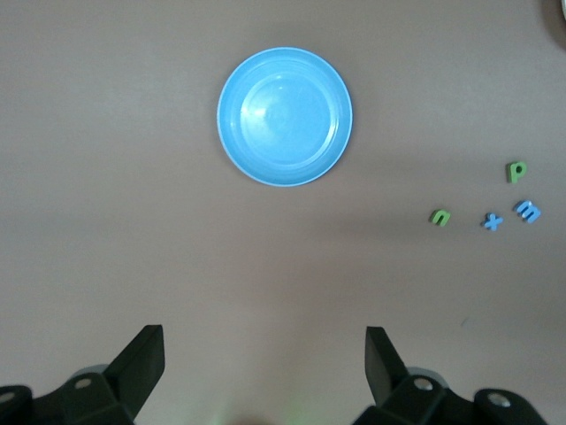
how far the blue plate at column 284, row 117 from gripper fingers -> 41.6 cm
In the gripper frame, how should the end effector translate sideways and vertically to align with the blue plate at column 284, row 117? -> right by 0.7 cm, up by 18.1 cm
